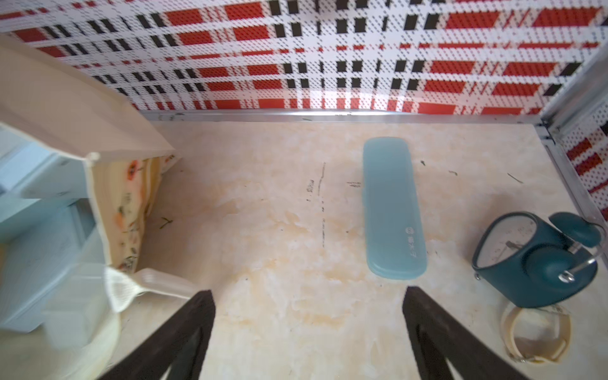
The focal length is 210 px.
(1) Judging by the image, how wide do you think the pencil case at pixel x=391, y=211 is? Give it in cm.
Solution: 7.7 cm or so.
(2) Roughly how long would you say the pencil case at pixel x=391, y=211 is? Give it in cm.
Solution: Roughly 21.7 cm at its longest.
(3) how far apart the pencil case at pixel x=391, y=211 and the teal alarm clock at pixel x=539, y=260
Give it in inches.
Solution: ~5.8 in
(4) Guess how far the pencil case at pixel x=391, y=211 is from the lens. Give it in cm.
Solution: That's 30.9 cm.
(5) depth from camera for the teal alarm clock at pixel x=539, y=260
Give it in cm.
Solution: It's roughly 19.6 cm from the lens.
